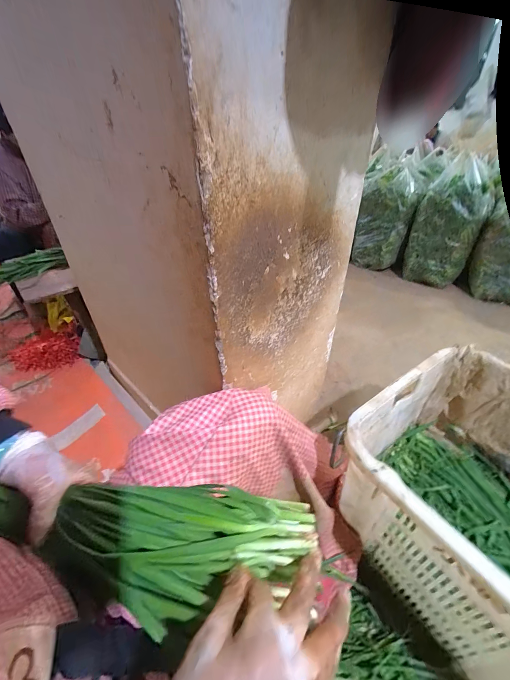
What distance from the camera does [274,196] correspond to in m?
0.350

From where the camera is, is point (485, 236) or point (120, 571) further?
point (485, 236)

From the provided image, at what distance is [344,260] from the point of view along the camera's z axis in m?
0.586

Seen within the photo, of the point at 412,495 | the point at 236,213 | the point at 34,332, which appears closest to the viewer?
the point at 236,213

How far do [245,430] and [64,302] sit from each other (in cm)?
99.1

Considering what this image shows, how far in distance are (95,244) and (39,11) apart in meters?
0.411

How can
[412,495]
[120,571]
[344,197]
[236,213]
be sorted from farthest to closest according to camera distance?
[344,197]
[412,495]
[236,213]
[120,571]

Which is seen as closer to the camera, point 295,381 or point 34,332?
point 295,381

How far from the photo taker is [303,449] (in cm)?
51.3

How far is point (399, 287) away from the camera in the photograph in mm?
1569

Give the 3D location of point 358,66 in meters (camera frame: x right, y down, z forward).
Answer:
(0.134, -0.352, 0.362)

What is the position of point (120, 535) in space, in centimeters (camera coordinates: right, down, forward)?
(-12.6, 18.3, 26.3)

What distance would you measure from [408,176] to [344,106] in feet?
4.642

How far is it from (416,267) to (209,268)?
1.546 meters

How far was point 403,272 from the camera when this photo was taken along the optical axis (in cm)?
159.1

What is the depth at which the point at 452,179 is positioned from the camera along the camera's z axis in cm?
131.7

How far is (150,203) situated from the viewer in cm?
34.9

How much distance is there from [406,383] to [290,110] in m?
0.517

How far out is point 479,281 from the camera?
1371 millimetres

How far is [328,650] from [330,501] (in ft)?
1.482

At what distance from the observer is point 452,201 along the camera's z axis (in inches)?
52.86

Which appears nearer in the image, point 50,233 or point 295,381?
point 295,381

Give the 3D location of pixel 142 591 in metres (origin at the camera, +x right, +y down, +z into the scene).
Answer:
(-0.096, 0.215, 0.241)
